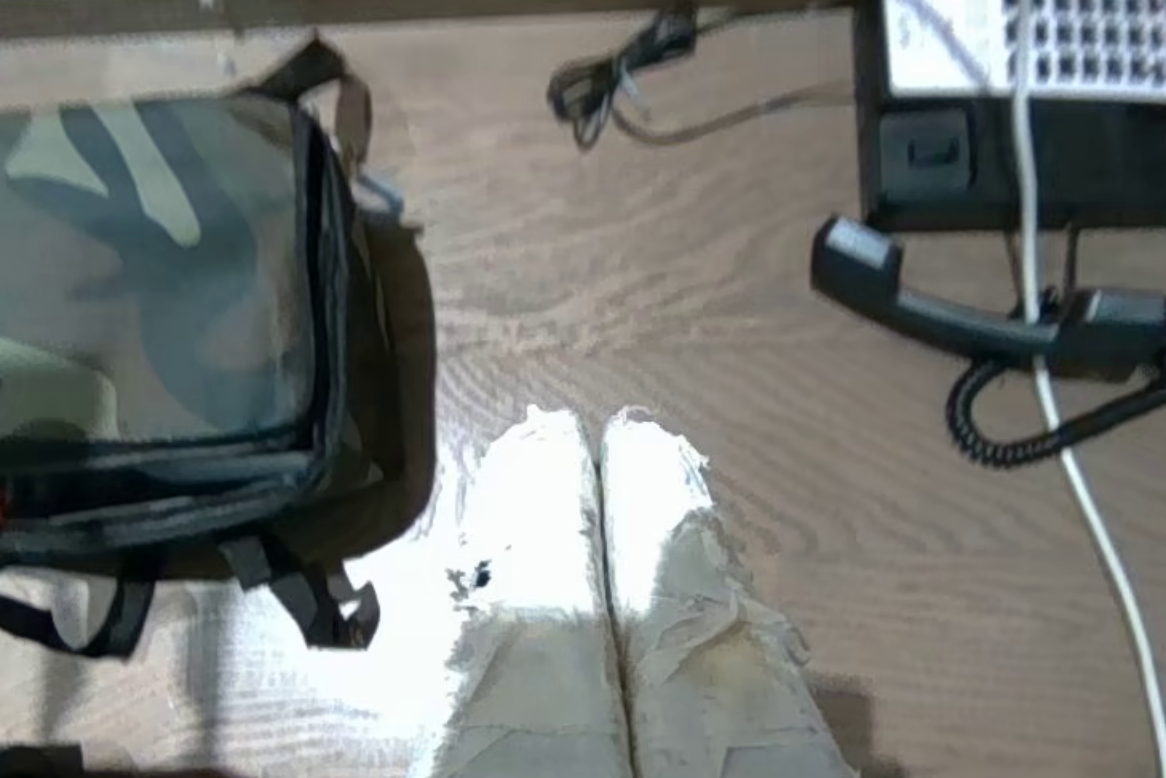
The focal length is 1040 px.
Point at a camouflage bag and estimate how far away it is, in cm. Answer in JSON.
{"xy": [32, 301], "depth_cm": 51.4}
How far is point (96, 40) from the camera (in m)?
0.717
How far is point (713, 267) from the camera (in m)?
0.681
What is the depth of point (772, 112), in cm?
68.9
